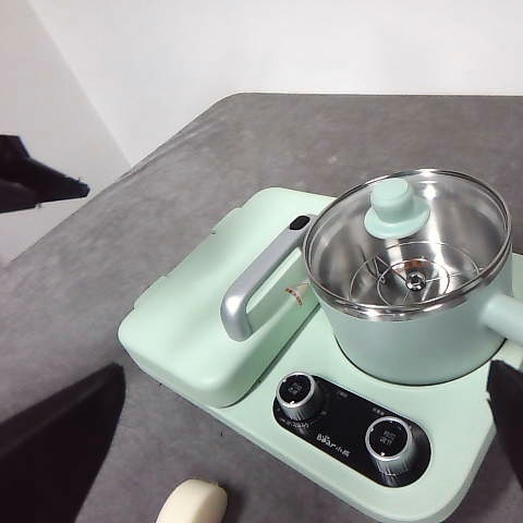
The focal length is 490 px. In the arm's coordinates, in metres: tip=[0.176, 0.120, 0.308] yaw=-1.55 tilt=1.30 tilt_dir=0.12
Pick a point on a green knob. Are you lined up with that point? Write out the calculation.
Green knob: pixel (392, 205)
Going straight down, the gripper lands: below the picture
Gap right in the picture ≈ 0.032 m
Gap up in the picture ≈ 0.223 m
Picture right, in the arm's axes = (cos(yaw), sin(yaw)) = (cos(-1.55), sin(-1.55)) = (0.021, -1.000)
Picture up, in the arm's axes = (-sin(yaw), cos(yaw)) = (1.000, 0.021)
Move = gap right × picture right + gap up × picture up = 0.032 × (0.021, -1.000) + 0.223 × (1.000, 0.021) = (0.224, -0.027) m
Goal = tip + move = (0.176, 0.120) + (0.224, -0.027) = (0.400, 0.093) m
Distance to move = √(0.224² + (-0.027)²) = 0.226 m
Lined up (within 0.02 m)? 0.226 ≥ 0.02, so no
